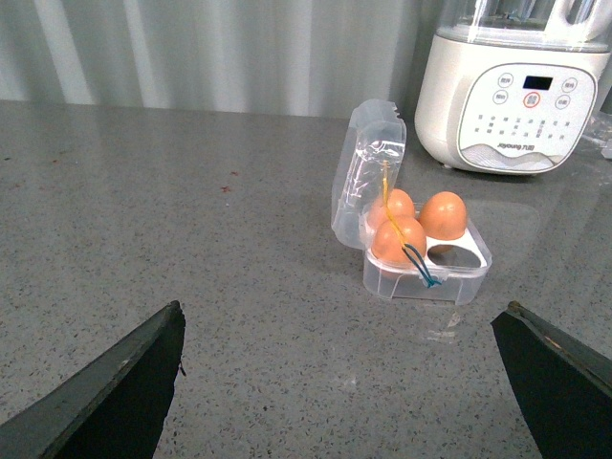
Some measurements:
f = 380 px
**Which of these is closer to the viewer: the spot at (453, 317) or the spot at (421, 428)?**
Between the spot at (453, 317) and the spot at (421, 428), the one that comes first in depth is the spot at (421, 428).

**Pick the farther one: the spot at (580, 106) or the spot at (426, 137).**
Of the pair the spot at (580, 106) and the spot at (426, 137), the one farther out is the spot at (426, 137).

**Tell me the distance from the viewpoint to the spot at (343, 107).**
The spot at (343, 107) lies at roughly 74.0 cm from the camera.

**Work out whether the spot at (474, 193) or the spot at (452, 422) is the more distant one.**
Between the spot at (474, 193) and the spot at (452, 422), the object deeper in the scene is the spot at (474, 193).

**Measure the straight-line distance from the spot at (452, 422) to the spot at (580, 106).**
distance from the spot at (452, 422) to the spot at (580, 106) is roughly 42.8 cm

